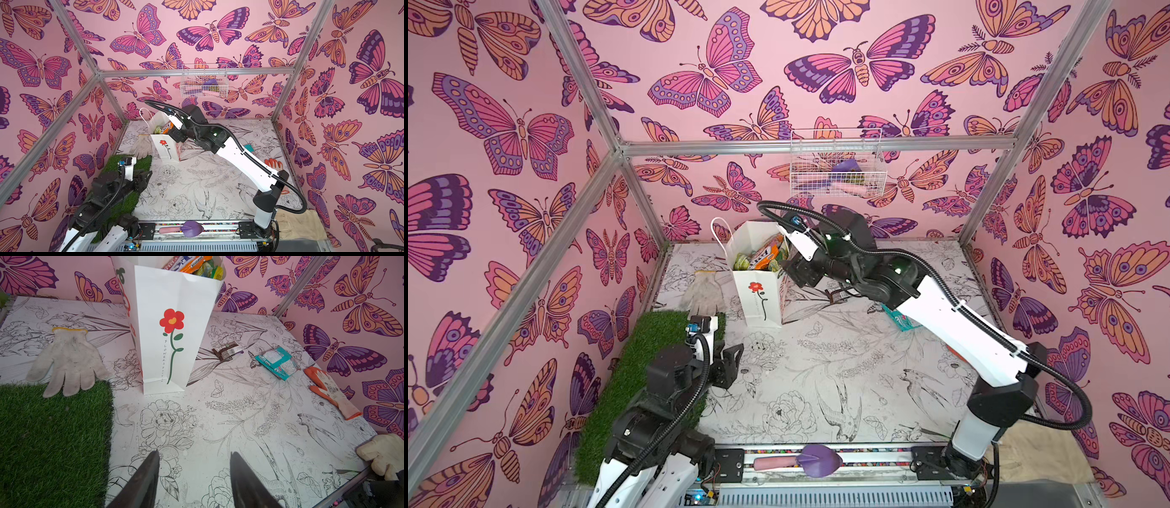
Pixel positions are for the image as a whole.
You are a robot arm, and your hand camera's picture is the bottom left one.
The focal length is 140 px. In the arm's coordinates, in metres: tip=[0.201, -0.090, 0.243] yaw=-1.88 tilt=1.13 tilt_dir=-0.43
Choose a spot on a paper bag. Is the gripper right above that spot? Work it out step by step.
Paper bag: at (161, 299)
Where the gripper would land: (161, 482)
Error right in the picture ~ -0.043 m
Error up in the picture ~ 0.181 m
Picture right, in the arm's axes = (cos(yaw), sin(yaw)) = (cos(-1.88), sin(-1.88)) = (-0.304, -0.953)
Picture up, in the arm's axes = (-sin(yaw), cos(yaw)) = (0.953, -0.304)
Move = error right * picture right + error up * picture up = -0.043 * (-0.304, -0.953) + 0.181 * (0.953, -0.304) = (0.186, -0.014) m
Target = tip + move = (0.201, -0.090) + (0.186, -0.014) = (0.387, -0.104) m
Length of the move = sqrt(0.186**2 + (-0.014)**2) = 0.187 m
Lined up (within 0.02 m)? 0.187 >= 0.02, so no
